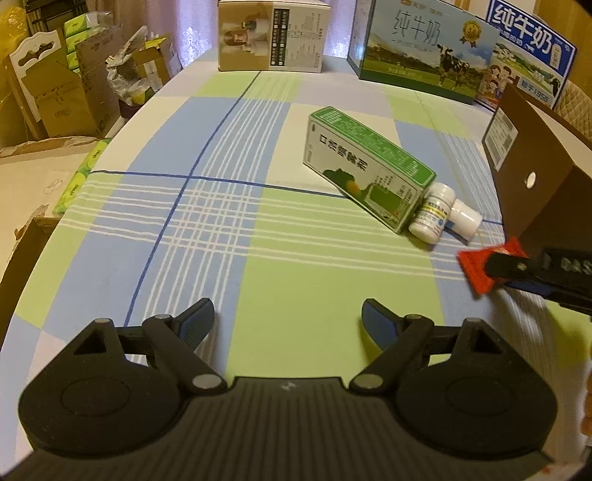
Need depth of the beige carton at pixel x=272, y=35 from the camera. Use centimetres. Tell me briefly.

The estimated depth of the beige carton at pixel x=272, y=35 from the camera is 36.5 centimetres.

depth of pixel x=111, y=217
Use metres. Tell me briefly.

From where the picture was taken, pixel x=111, y=217 is about 0.208 metres away.

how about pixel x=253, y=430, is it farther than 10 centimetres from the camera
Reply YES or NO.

NO.

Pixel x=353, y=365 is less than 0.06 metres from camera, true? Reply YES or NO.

NO.

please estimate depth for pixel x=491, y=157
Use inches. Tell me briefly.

The distance from the camera to pixel x=491, y=157 is 12.0 inches.

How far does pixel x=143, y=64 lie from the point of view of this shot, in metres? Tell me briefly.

From the viewpoint of this photo, pixel x=143, y=64 is 0.711 metres away.

